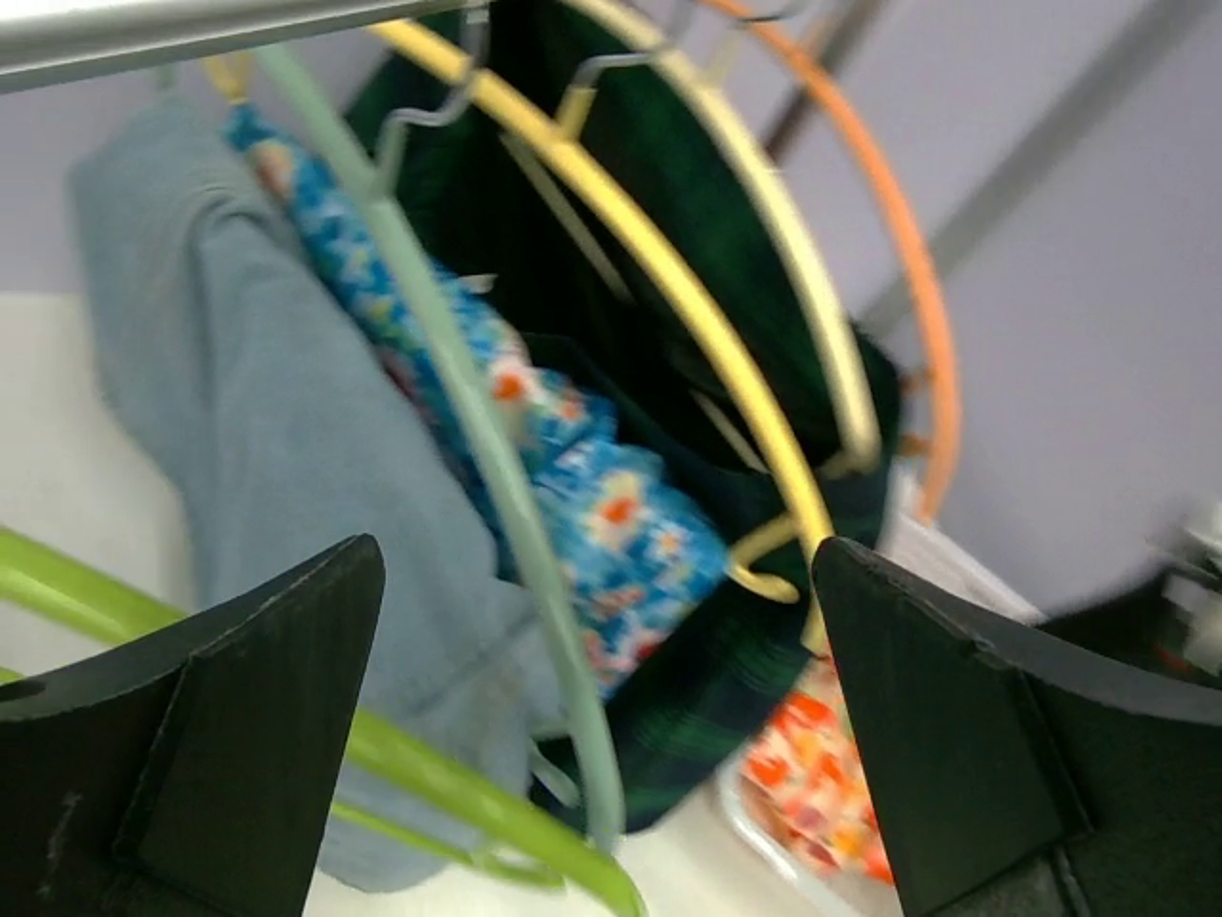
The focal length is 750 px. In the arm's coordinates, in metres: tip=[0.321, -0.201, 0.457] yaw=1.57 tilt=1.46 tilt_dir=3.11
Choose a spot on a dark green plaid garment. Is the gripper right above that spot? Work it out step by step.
Dark green plaid garment: at (697, 698)
Going straight down, the gripper lands at: (462, 735)
Error right in the image ≈ 0.154 m
Error up in the image ≈ 0.064 m
Image right, in the arm's axes = (cos(yaw), sin(yaw)) = (cos(1.57), sin(1.57)) = (0.001, 1.000)
Image up, in the arm's axes = (-sin(yaw), cos(yaw)) = (-1.000, 0.001)
Move = error right * image right + error up * image up = 0.154 * (0.001, 1.000) + 0.064 * (-1.000, 0.001) = (-0.064, 0.154) m
Goal = tip + move = (0.321, -0.201) + (-0.064, 0.154) = (0.257, -0.047) m
Distance to move = sqrt((-0.064)^2 + 0.154^2) = 0.167 m
Lined up (within 0.02 m)? 0.167 >= 0.02, so no
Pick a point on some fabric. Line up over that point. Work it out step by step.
Fabric: at (239, 377)
Going straight down, the gripper lands at: (462, 735)
Error right in the image ≈ -0.112 m
Error up in the image ≈ 0.140 m
Image right, in the arm's axes = (cos(yaw), sin(yaw)) = (cos(1.57), sin(1.57)) = (0.001, 1.000)
Image up, in the arm's axes = (-sin(yaw), cos(yaw)) = (-1.000, 0.001)
Move = error right * image right + error up * image up = -0.112 * (0.001, 1.000) + 0.140 * (-1.000, 0.001) = (-0.140, -0.112) m
Goal = tip + move = (0.321, -0.201) + (-0.140, -0.112) = (0.181, -0.313) m
Distance to move = sqrt((-0.140)^2 + (-0.112)^2) = 0.179 m
Lined up to begin with (within 0.02 m)? 0.179 >= 0.02, so no
